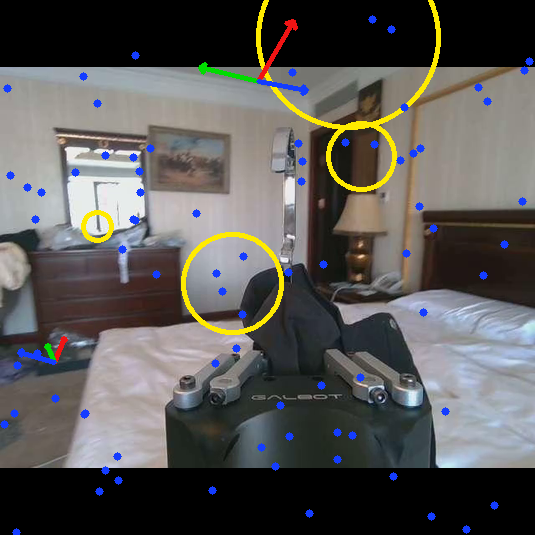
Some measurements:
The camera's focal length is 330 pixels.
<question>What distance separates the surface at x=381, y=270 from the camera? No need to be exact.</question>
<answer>2.9 metres</answer>
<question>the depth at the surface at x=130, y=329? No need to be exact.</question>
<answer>1.5 metres</answer>
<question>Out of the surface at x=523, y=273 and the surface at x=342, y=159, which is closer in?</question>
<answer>the surface at x=523, y=273</answer>
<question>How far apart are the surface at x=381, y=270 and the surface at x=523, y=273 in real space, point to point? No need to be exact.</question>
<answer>1.2 metres</answer>
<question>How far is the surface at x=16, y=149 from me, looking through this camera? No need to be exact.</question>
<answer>2.8 metres</answer>
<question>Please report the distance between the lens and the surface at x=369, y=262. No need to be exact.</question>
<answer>2.7 metres</answer>
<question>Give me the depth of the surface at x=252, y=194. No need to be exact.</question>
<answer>3.7 metres</answer>
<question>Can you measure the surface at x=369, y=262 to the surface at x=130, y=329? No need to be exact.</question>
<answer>2.0 metres</answer>
